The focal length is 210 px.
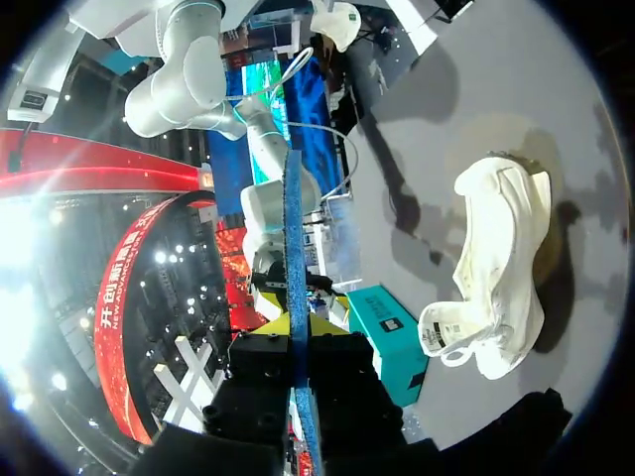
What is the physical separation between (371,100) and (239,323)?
7.875m

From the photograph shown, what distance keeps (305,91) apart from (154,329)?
5.819 meters

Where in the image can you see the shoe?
(498,269)

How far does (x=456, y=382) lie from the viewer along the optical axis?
28.3 centimetres

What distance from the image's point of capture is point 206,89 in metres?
0.240

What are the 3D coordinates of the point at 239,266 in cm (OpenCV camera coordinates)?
(-243.5, 99.5, 690.3)

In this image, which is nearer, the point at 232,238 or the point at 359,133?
the point at 359,133

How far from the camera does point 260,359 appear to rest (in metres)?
0.071

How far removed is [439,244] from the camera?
1.215 ft

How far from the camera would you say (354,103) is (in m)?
2.379

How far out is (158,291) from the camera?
4.291 m

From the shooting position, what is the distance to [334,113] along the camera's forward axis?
2805mm

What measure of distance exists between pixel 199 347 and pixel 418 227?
6.948m

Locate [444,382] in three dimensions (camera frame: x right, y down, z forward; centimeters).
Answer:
(31.6, 34.3, 33.1)

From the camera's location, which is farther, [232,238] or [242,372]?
[232,238]

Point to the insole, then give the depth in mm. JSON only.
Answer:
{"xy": [293, 228], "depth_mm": 92}

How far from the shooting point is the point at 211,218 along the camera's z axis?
668.7 cm

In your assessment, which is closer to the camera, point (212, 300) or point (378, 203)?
point (378, 203)

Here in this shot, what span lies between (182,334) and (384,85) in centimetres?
699.7
